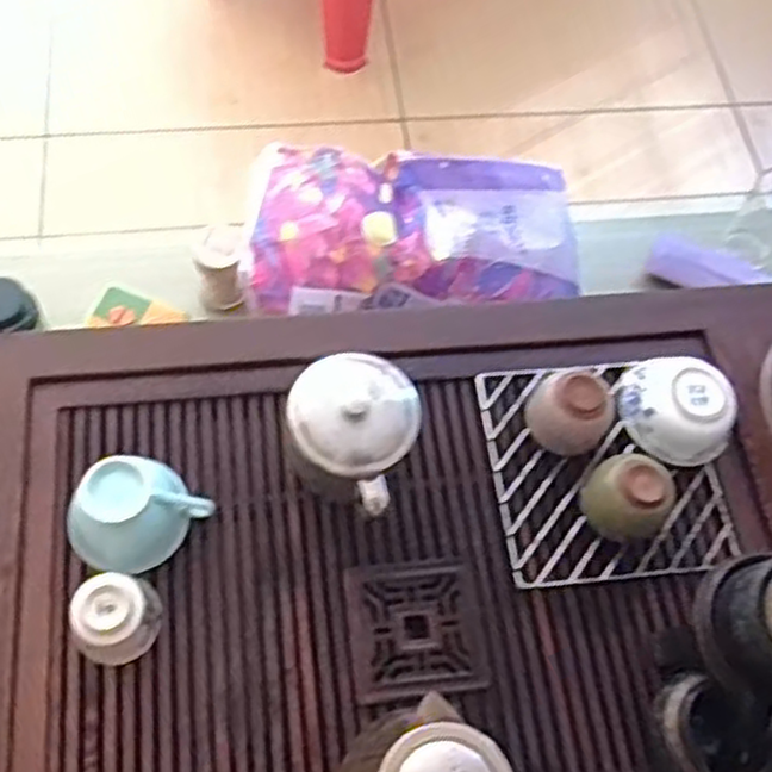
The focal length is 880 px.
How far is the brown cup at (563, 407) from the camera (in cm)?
73.4
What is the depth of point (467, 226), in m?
0.828
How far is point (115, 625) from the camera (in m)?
0.622
